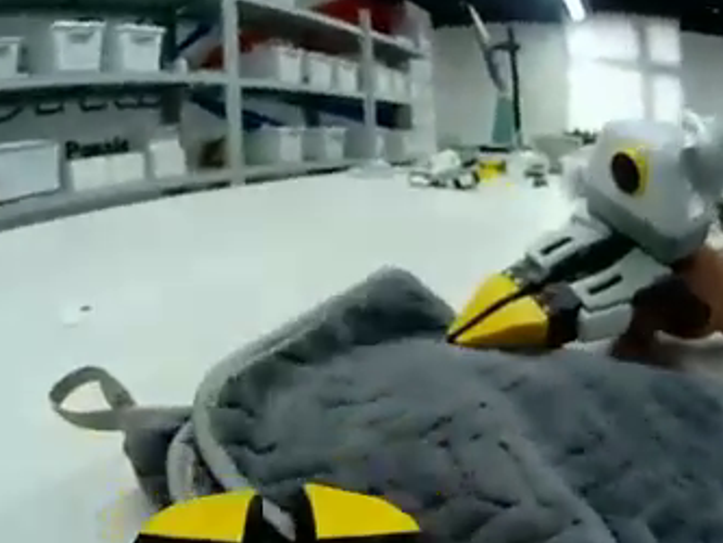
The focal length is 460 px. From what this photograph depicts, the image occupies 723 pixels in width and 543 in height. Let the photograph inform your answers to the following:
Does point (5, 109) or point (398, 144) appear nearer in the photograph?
point (5, 109)

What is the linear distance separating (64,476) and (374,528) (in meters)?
0.134

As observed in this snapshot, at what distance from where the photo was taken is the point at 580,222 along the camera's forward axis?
10.50 inches

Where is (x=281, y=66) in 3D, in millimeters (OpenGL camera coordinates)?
(-487, 1369, -2824)

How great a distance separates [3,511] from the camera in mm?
115

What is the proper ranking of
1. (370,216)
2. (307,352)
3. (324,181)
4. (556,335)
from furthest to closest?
(324,181), (370,216), (556,335), (307,352)

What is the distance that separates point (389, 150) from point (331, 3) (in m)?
1.684

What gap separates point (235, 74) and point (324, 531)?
8.797ft

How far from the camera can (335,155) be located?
3608 mm

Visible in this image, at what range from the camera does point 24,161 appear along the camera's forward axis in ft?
5.485

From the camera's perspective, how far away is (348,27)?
3.315 meters

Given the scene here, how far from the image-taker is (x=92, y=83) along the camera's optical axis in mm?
1713

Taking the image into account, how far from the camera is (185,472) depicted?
12.5 cm

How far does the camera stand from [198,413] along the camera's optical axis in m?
0.139

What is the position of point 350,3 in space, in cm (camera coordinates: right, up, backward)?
(0.5, 288.0, -438.5)

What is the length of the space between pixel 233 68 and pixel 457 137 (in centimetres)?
389.6

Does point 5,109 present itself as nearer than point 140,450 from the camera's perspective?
No

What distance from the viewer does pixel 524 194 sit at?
3.639 ft

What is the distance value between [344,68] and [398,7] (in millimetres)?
2033

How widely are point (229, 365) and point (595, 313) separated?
0.175 metres

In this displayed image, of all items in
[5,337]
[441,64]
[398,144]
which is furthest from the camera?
[441,64]

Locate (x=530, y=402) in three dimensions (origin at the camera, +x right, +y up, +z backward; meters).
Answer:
(0.065, -0.048, -0.161)

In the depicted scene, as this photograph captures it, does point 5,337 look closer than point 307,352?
No
